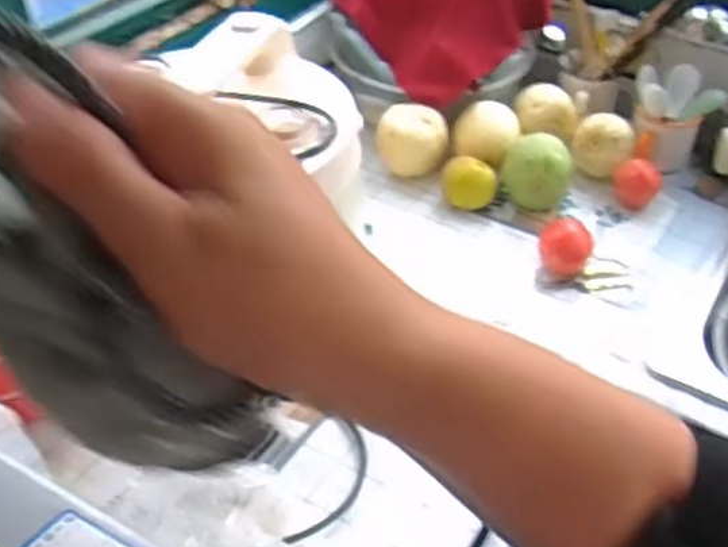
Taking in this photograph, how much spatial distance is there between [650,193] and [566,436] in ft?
3.02

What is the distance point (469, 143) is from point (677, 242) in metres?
0.30

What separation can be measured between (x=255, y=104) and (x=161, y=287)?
59.4 cm

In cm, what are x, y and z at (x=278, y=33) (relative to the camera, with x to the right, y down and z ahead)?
(-7.8, -22.8, 85.8)

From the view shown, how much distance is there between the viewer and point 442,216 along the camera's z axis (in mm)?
1094

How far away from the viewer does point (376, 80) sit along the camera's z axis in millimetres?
1174

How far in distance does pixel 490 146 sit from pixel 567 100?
5.04 inches

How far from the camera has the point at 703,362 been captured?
90.4 centimetres

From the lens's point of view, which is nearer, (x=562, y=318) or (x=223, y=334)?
(x=223, y=334)

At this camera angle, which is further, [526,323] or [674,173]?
[674,173]

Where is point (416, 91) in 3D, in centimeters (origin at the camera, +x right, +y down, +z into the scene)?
(7.3, -23.8, 114.8)

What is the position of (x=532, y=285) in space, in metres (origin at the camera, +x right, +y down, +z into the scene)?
(0.204, 0.015, 1.008)

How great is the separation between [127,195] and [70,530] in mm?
265

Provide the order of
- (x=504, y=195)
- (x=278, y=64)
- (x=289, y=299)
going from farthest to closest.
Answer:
1. (x=504, y=195)
2. (x=278, y=64)
3. (x=289, y=299)

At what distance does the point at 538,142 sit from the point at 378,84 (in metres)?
0.24

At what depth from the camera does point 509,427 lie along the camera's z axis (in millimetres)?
224

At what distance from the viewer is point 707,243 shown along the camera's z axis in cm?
105.1

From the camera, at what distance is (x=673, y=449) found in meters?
0.23

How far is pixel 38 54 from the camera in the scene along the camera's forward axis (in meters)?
0.23

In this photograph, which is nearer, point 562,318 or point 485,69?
point 562,318

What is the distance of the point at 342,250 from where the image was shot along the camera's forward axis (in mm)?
226

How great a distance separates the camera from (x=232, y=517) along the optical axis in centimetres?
75.1

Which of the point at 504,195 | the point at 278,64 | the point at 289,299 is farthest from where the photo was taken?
the point at 504,195
